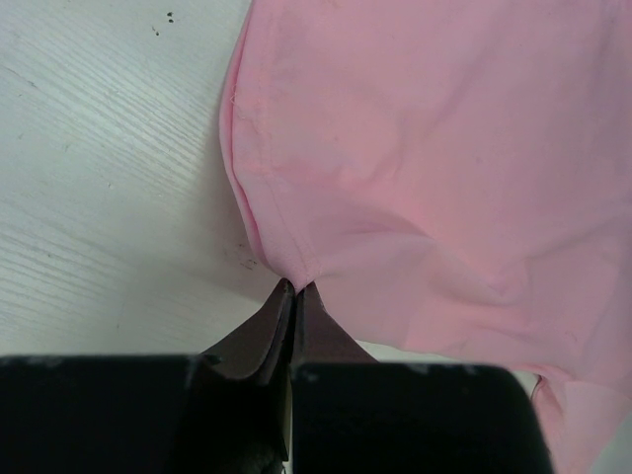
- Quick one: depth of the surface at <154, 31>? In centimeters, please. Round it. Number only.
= 19
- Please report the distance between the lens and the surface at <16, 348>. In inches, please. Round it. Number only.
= 7
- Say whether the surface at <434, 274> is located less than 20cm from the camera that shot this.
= nope
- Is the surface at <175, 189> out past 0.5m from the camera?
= nope
